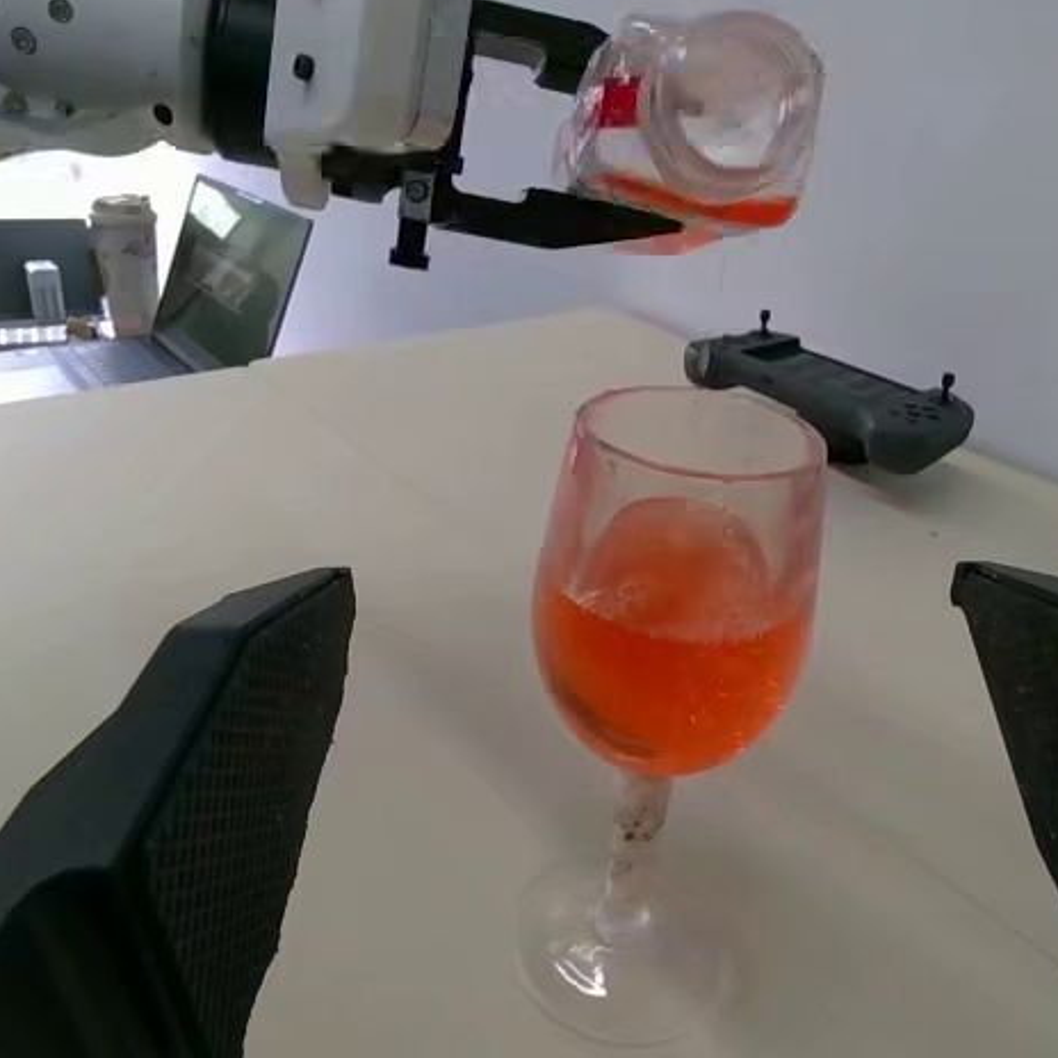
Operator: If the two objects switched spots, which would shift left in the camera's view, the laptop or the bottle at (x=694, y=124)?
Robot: The bottle
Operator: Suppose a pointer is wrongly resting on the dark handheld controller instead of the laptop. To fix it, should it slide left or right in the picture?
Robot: Left
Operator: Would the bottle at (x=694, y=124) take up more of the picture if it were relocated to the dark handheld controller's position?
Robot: No
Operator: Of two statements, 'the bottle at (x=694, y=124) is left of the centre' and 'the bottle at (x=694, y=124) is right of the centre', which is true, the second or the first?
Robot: The second
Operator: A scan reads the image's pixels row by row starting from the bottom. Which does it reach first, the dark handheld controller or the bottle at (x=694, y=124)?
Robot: The dark handheld controller
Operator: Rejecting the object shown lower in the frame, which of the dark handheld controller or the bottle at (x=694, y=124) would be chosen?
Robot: The bottle
